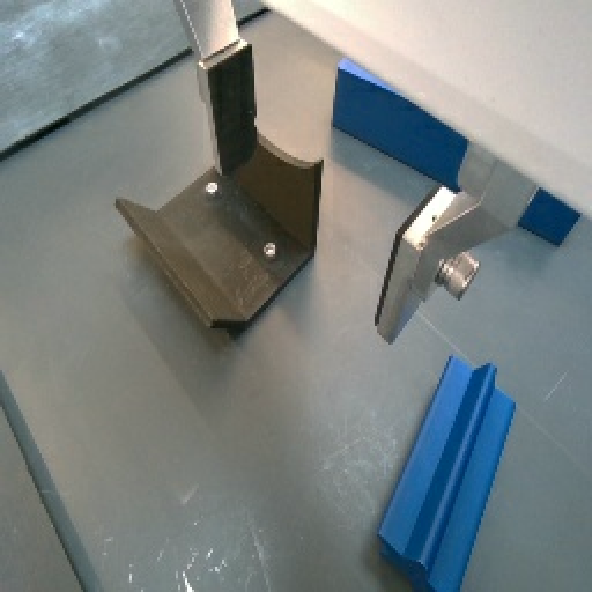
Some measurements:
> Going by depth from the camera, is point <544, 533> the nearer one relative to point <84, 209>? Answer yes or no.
Yes
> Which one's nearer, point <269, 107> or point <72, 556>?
point <72, 556>
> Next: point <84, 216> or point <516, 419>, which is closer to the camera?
point <516, 419>
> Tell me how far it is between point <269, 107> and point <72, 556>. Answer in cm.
34.3
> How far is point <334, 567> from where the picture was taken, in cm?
20.5
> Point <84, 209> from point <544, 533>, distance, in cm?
39.2
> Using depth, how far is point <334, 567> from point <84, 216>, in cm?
29.2
